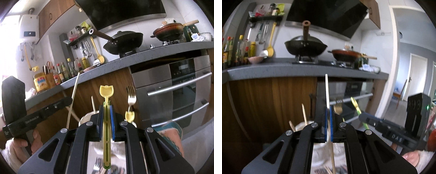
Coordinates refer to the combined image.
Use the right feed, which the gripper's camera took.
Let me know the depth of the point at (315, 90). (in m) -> 0.42 metres
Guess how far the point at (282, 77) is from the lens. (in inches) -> 12 inches
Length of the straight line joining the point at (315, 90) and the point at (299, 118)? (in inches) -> 7 inches
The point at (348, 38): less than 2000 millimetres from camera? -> yep
